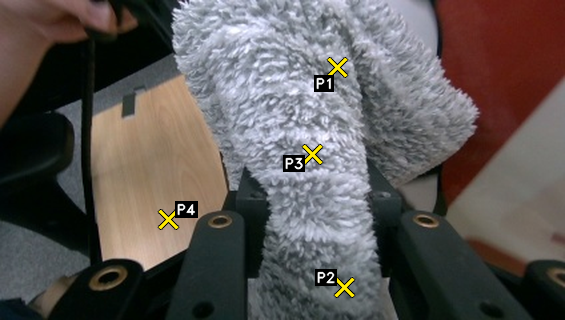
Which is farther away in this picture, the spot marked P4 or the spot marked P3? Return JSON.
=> {"answer": "spot marked P4"}
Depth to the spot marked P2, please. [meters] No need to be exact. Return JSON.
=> {"answer_m": 0.07}
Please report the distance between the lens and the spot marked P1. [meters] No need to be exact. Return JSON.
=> {"answer_m": 0.08}
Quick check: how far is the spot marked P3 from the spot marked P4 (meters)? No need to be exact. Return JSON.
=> {"answer_m": 0.33}
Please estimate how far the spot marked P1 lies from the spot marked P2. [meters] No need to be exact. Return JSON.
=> {"answer_m": 0.06}
